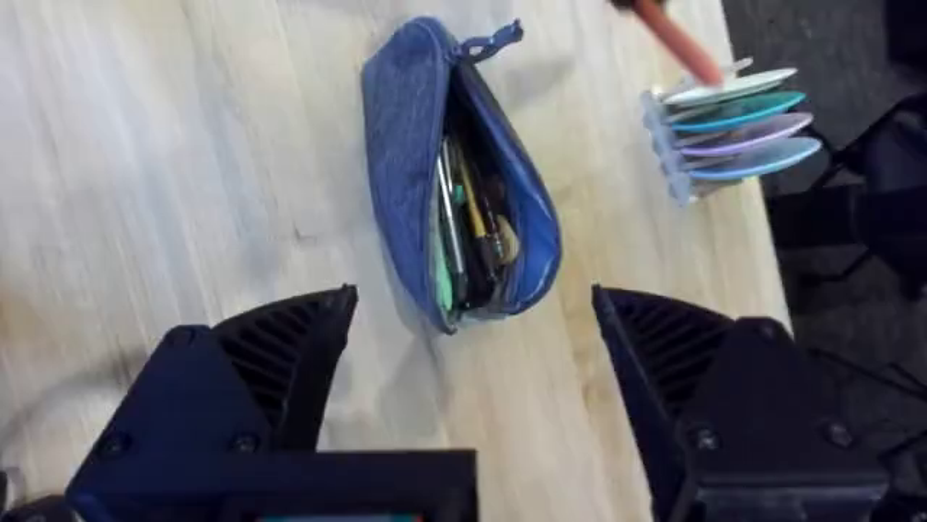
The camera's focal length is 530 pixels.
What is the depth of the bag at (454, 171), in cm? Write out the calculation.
Actual size ≈ 12.4 cm
Endpoints: (371, 187), (528, 158)
Size in the image = √((528 - 371)² + (187 - 158)²) = 160 px
Depth = focal length × actual size / size in the image = 530 × 12.4 / 160 = 41.1 cm
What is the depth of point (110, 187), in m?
0.342
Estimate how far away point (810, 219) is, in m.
1.405
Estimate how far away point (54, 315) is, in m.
0.325
